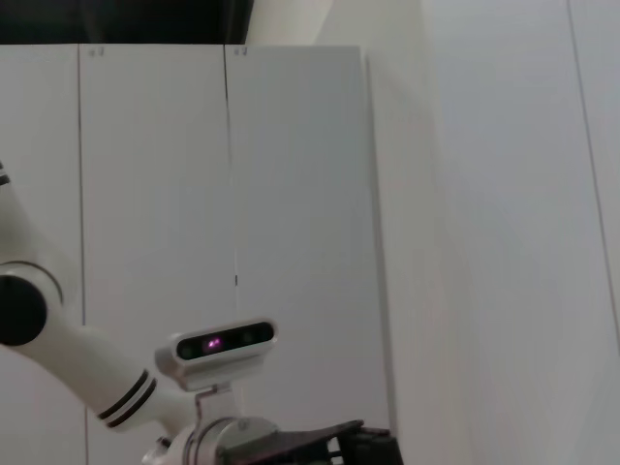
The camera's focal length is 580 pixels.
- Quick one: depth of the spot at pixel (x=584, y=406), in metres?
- About 0.76 metres from the camera.
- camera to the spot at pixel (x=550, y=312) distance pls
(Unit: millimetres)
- I'd say 817 millimetres.
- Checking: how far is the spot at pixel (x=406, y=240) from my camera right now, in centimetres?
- 129 centimetres or so.
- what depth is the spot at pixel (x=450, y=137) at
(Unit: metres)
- Somewhere near 1.06 metres.
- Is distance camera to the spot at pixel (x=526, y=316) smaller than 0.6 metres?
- no
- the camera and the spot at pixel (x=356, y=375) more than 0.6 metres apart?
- yes
